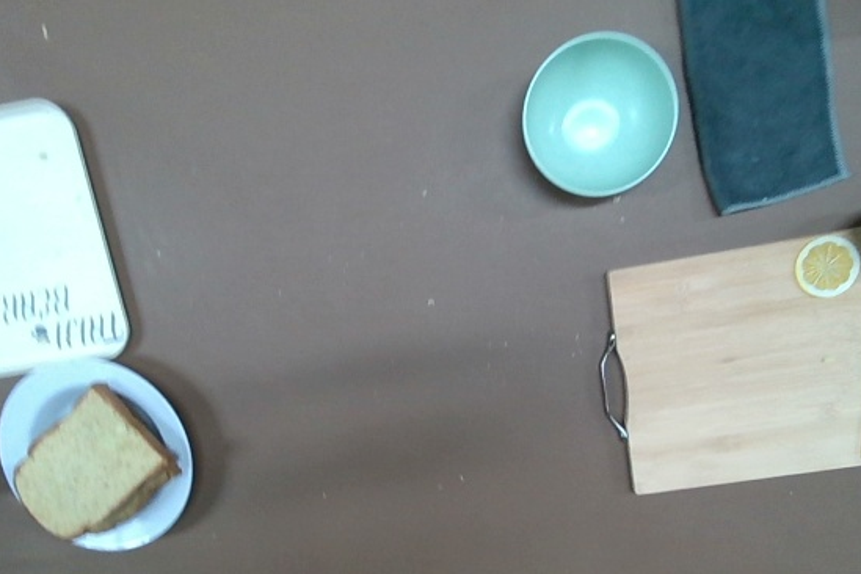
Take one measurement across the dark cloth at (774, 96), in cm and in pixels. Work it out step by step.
Actual size ≈ 12.7 cm
Edges: (690, 107), (832, 89)
Size in the image = √((832 − 690)² + (107 − 89)²) = 143 px
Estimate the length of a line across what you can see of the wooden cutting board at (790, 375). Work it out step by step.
Actual size ≈ 23.6 cm
Edges: (774, 244), (802, 472)
Size in the image = √((802 − 774)² + (472 − 244)²) = 230 px
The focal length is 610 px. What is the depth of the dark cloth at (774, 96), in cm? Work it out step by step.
Distance from the camera = focal length × actual size ÷ size in the image = 610 × 12.7 ÷ 143 = 54.2 cm
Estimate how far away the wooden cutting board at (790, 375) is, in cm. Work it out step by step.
Distance from the camera = focal length × actual size ÷ size in the image = 610 × 23.6 ÷ 230 = 62.6 cm
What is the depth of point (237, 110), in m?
0.605
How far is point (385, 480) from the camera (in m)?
0.674
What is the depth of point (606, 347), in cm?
62.1
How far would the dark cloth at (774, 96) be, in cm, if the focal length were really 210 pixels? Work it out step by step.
Distance from the camera = focal length × actual size ÷ size in the image = 210 × 12.7 ÷ 143 = 18.7 cm
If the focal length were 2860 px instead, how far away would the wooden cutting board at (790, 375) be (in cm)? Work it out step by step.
Distance from the camera = focal length × actual size ÷ size in the image = 2860 × 23.6 ÷ 230 = 293.5 cm
